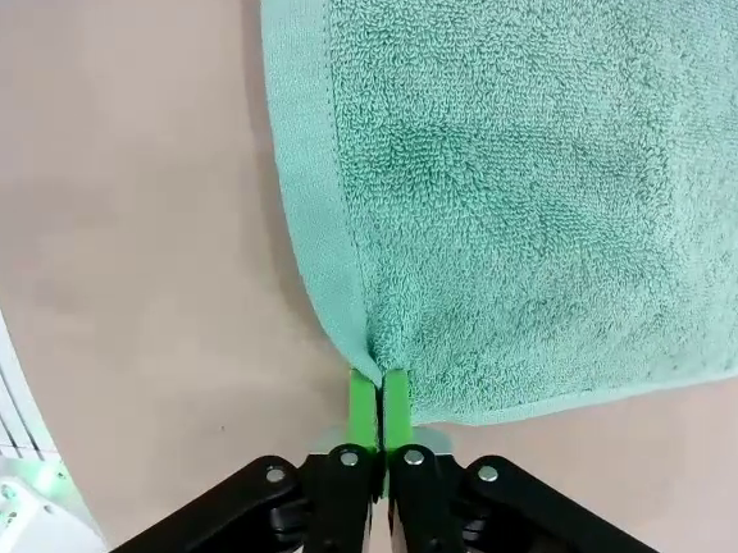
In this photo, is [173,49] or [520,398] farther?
[520,398]

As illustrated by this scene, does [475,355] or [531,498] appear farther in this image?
[475,355]

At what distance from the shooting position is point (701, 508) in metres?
0.218

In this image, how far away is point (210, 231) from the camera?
133mm

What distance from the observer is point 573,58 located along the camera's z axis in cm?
12.1

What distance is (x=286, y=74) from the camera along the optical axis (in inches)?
4.61

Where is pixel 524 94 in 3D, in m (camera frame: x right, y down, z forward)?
(0.046, -0.054, 0.124)

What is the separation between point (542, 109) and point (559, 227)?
0.123 feet

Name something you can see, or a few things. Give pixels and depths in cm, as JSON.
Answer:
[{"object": "towel", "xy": [541, 173], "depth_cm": 13.3}]

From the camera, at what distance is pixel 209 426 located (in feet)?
0.524

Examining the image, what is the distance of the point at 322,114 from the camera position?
122mm

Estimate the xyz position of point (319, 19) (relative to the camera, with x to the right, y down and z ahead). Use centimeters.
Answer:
(-1.3, -7.0, 11.3)

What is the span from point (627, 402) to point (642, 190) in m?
0.091

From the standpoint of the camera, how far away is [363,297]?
0.142 metres

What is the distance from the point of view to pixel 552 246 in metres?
0.141

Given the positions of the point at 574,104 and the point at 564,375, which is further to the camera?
the point at 564,375

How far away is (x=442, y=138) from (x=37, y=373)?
17.0 cm

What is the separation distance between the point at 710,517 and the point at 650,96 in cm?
28.4
